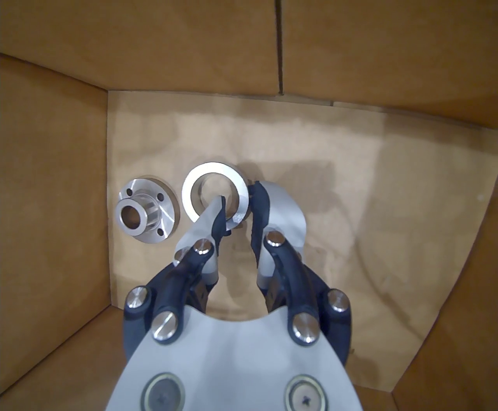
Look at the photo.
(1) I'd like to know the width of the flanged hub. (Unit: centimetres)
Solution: 5.6 cm
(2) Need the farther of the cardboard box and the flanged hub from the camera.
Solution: The flanged hub
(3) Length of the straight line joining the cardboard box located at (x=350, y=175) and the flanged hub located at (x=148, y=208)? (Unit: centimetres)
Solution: 14.5 cm
